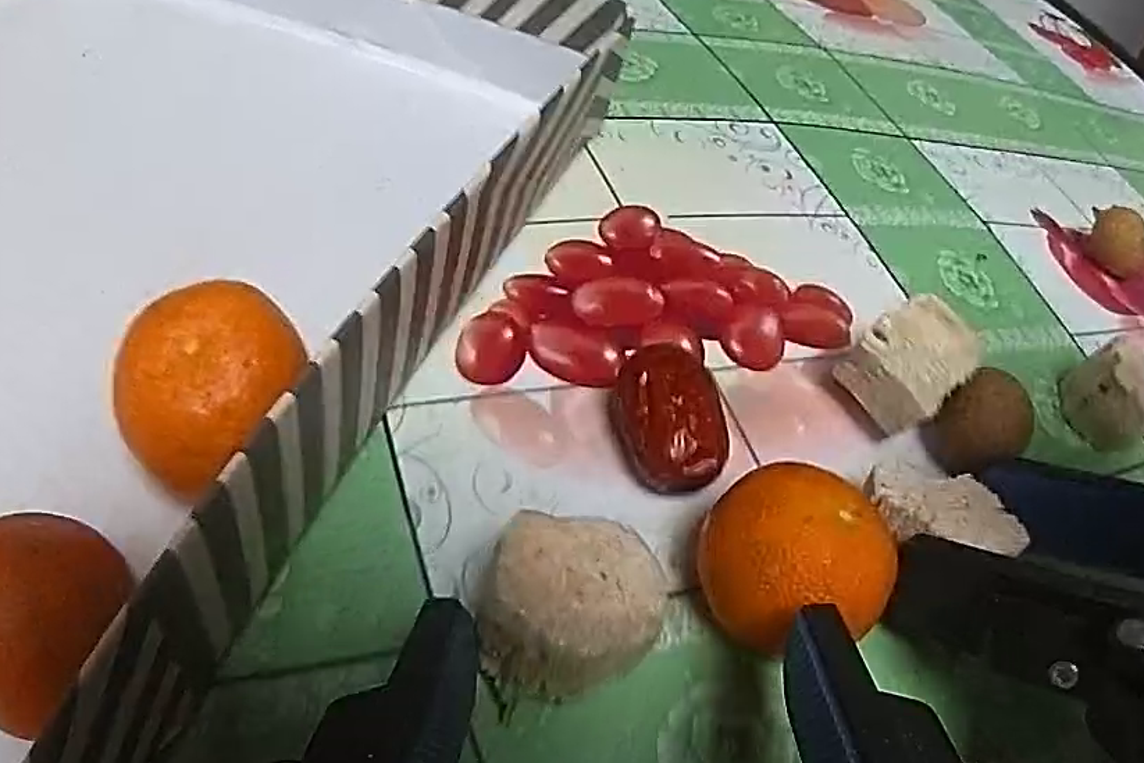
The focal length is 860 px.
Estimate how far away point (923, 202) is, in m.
0.252
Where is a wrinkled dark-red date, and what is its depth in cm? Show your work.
Location: (672, 421)
Endpoints: (648, 345), (689, 490)
Span in pixels = √((689 − 648)² + (490 − 345)²) = 151 px
Real span ≈ 2.9 cm
Distance = focal length × real span / span in pixels = 860 × 2.9 / 151 = 16.5 cm
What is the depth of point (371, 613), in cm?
12.8
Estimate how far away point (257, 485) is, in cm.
10.7
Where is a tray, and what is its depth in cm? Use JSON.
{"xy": [362, 57], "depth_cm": 22.2}
